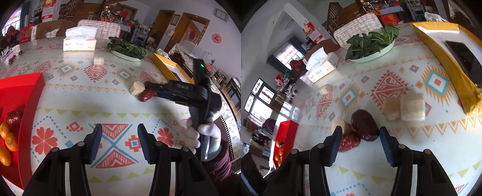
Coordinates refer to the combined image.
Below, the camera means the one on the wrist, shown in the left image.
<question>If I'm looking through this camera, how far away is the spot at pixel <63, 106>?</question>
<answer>Its depth is about 160 millimeters.</answer>
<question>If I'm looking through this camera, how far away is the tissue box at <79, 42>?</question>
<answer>Its depth is about 289 millimeters.</answer>
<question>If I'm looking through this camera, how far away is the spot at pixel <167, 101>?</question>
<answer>Its depth is about 276 millimeters.</answer>
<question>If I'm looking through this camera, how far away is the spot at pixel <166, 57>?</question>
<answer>Its depth is about 557 millimeters.</answer>
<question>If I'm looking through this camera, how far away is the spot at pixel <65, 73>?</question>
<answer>Its depth is about 218 millimeters.</answer>
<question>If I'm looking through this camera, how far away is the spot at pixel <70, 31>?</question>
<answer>Its depth is about 259 millimeters.</answer>
